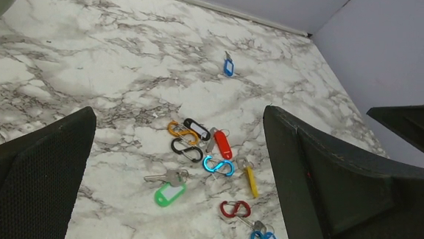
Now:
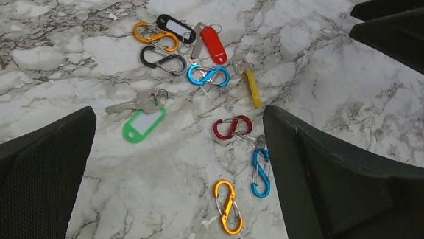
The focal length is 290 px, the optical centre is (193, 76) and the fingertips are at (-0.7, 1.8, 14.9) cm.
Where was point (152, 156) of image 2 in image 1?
[173, 220]
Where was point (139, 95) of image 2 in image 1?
[168, 171]
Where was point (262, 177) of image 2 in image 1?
out of view
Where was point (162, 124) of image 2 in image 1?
[182, 196]
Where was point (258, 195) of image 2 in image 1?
out of view
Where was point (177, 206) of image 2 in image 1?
out of view
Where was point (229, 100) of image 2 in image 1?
[233, 188]
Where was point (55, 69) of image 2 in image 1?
[115, 144]
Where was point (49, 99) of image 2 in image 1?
[109, 163]
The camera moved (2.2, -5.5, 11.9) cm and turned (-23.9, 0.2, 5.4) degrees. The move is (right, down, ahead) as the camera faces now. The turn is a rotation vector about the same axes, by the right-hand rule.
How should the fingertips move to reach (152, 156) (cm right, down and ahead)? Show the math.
Match in image 1: (173, 220)
Lens distortion: small
Without the rotation = (173, 220) rotated by (23.9, -0.2, -5.4) degrees = (181, 90)
Parallax in y = 90 − 156 = -66 px
Pixels from centre = 90 − 76 = 14 px
Depth = (focal length × move down − pixels from centre × move ahead) ÷ parallax = (290 × (-5.5) − 14 × 11.9) ÷ (-66) = (-1595 − 166.6) ÷ (-66) = -1761.6 ÷ (-66) = 26.7 cm
Right of the camera = (x − centre x) × depth ÷ focal length = (152 − 193) × 26.7 ÷ 290 = -3.8 cm
Down from the camera = (y − centre y) × depth ÷ focal length = (156 − 76) × 26.7 ÷ 290 = 7.4 cm
Offset = (right, down, depth) − fingertips = (-3.8, 7.4, 26.7) − (-0.7, 1.8, 14.9) = (-3.1, 5.6, 11.8) cm
Between the fingers? no
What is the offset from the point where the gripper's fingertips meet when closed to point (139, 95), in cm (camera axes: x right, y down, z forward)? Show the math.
Match in image 1: (168, 171)
Lens distortion: small
Without the rotation = (168, 171) rotated by (23.9, -0.2, -5.4) degrees = (171, 49)
Parallax in y = 49 − 95 = -46 px
Pixels from centre = 49 − 76 = -27 px
Depth = (focal length × move down − pixels from centre × move ahead) ÷ parallax = (290 × (-5.5) − (-27) × 11.9) ÷ (-46) = (-1595 − (-321.3)) ÷ (-46) = -1273.7 ÷ (-46) = 27.7 cm
Right of the camera = (x − centre x) × depth ÷ focal length = (139 − 193) × 27.7 ÷ 290 = -5.2 cm
Down from the camera = (y − centre y) × depth ÷ focal length = (95 − 76) × 27.7 ÷ 290 = 1.8 cm
Offset = (right, down, depth) − fingertips = (-5.2, 1.8, 27.7) − (-0.7, 1.8, 14.9) = (-4.5, 0.0, 12.8) cm
Between the fingers? no
